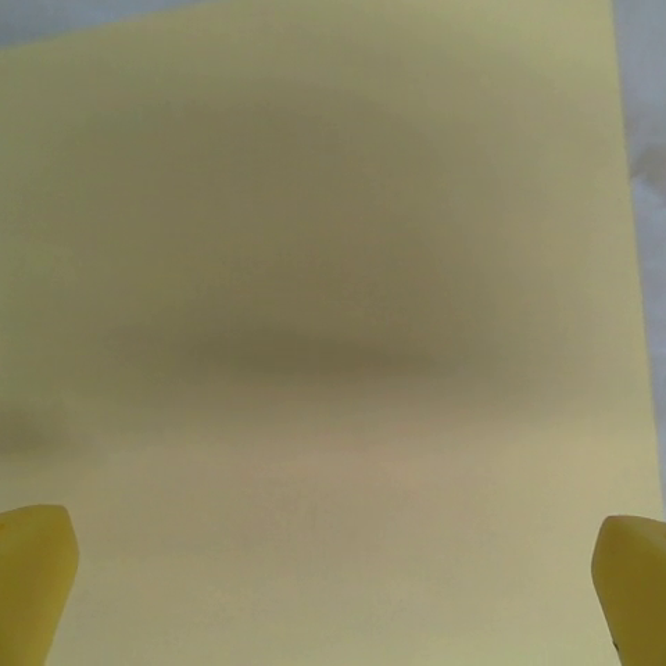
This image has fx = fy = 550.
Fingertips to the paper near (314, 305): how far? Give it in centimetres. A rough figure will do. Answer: 5 centimetres
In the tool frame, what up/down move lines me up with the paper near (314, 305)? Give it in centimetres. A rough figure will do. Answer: 3 centimetres up
